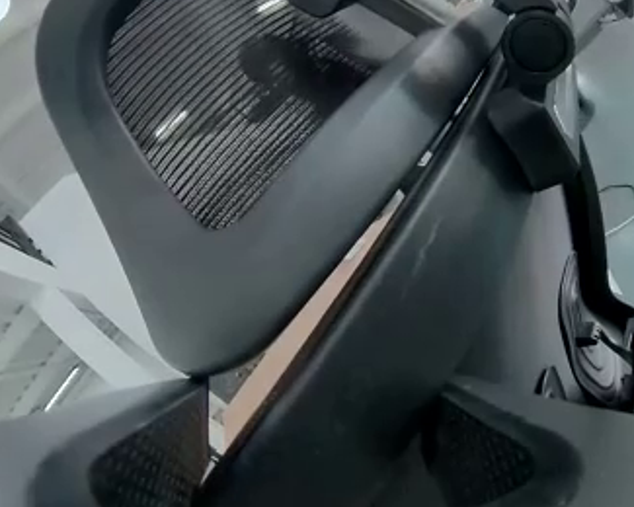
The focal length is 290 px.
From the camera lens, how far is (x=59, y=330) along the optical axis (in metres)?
1.961

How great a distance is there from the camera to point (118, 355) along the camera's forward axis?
2.105 m

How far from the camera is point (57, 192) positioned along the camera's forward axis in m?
2.847

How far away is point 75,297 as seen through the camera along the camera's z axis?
8.217 feet

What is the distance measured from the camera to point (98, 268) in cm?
284.5

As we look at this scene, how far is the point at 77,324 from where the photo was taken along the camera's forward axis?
2.050m

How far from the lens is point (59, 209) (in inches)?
110.96
